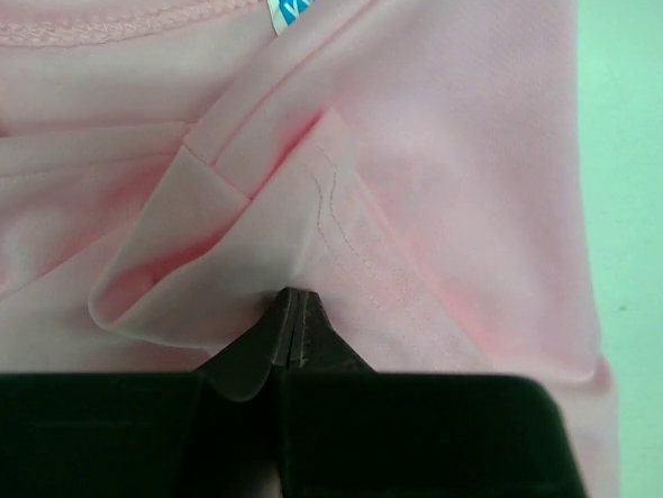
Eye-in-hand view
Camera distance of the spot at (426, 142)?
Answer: roughly 155 millimeters
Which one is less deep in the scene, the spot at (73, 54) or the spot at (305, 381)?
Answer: the spot at (305, 381)
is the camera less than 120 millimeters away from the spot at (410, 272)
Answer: no
